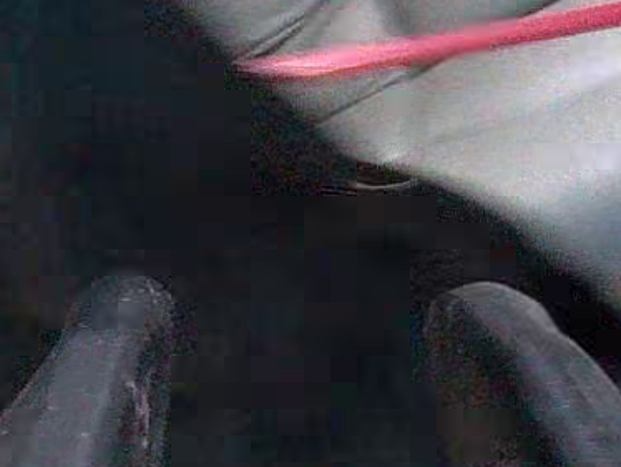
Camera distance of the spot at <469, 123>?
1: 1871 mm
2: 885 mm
2
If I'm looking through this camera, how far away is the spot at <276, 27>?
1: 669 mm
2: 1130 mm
2
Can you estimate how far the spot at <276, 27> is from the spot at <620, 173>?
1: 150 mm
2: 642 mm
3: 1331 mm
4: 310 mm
2
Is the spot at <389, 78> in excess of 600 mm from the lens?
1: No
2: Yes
2
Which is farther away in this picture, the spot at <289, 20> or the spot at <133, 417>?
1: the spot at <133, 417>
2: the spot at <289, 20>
2
